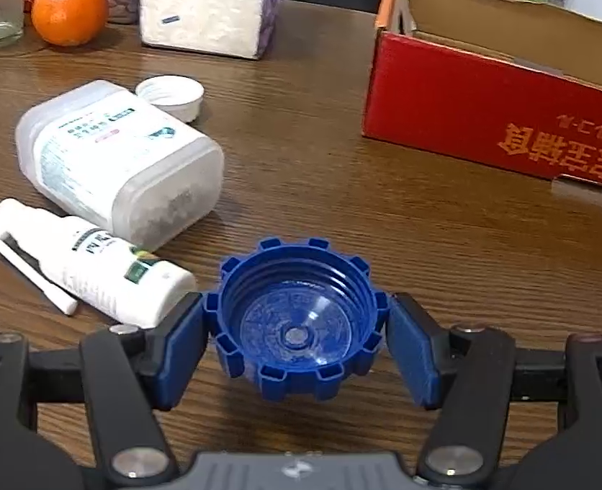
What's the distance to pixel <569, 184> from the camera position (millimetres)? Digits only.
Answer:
319
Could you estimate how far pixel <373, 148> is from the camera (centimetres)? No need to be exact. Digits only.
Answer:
32
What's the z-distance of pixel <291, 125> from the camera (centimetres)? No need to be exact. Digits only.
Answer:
33
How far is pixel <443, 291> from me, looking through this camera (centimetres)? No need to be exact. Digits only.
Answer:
24
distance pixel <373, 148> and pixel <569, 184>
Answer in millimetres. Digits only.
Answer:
133
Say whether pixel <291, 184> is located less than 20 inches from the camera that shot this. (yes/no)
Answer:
Yes.
